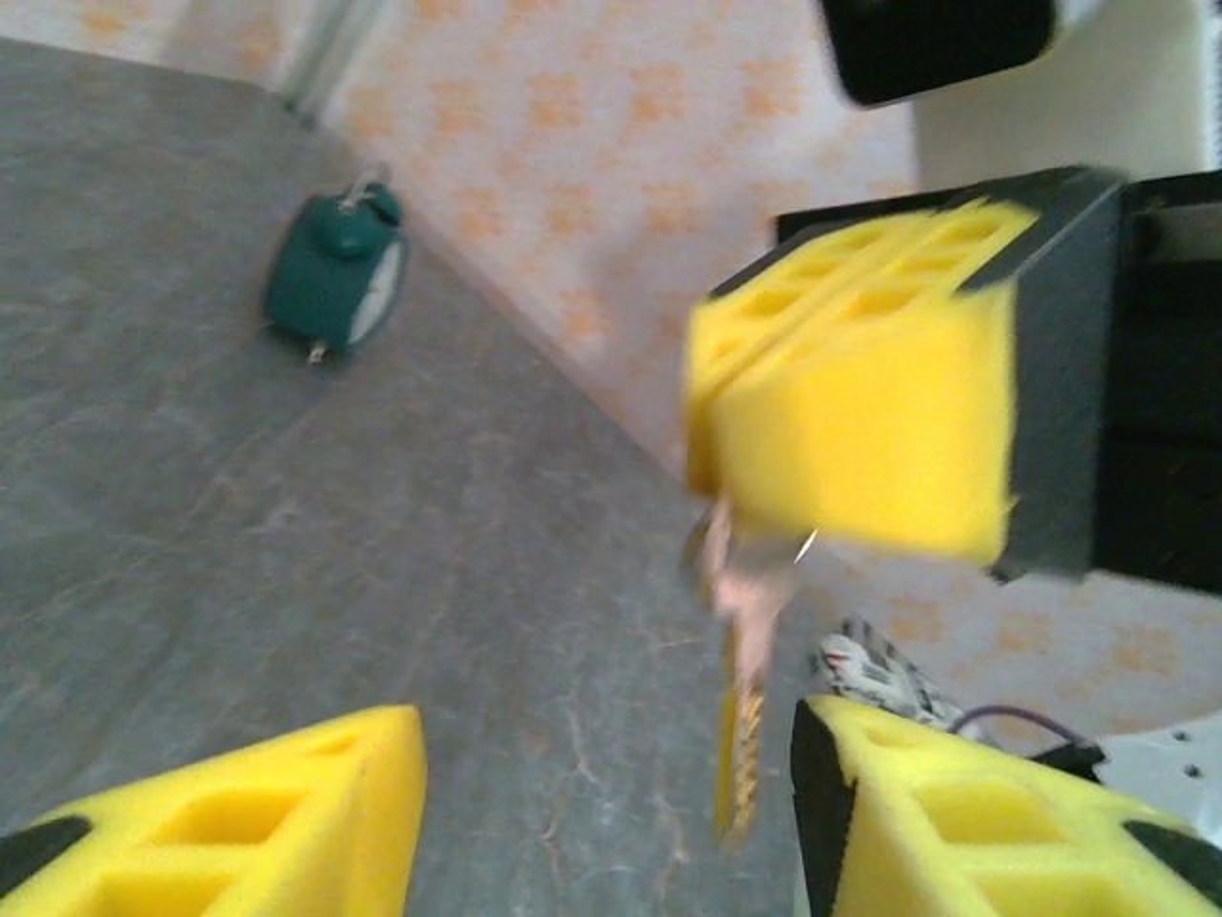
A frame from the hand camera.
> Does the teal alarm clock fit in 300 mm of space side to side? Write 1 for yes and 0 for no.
1
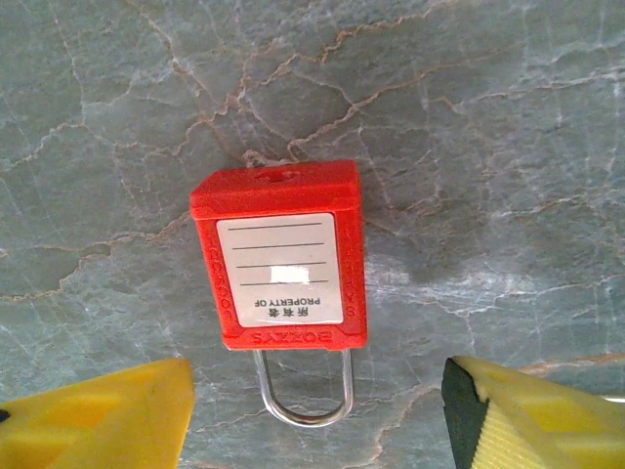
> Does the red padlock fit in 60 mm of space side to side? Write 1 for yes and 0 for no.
1
